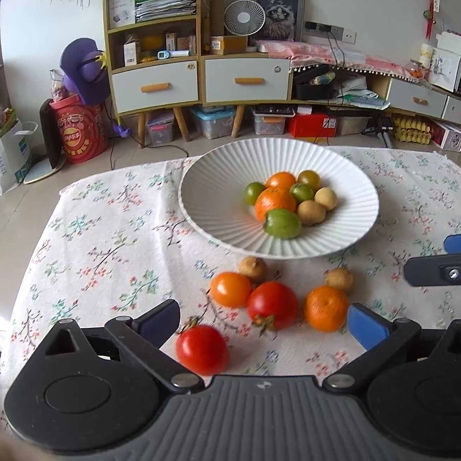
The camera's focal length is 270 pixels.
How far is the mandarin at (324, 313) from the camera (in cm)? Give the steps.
Actual size ≈ 3.5 cm
Edges: (321, 331), (330, 286)
Apparent size = √((330 - 321)² + (331 - 286)²) = 46 px
Distance = focal length × actual size / apparent size = 270 × 3.5 / 46 = 20.5 cm
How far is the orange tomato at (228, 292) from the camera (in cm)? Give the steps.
Actual size ≈ 3.0 cm
Edges: (222, 307), (237, 272)
Apparent size = √((237 - 222)² + (307 - 272)²) = 38 px
Distance = focal length × actual size / apparent size = 270 × 3.0 / 38 = 21.3 cm
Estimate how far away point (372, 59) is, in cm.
99.5
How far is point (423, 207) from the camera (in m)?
0.333
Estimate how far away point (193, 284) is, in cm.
22.7
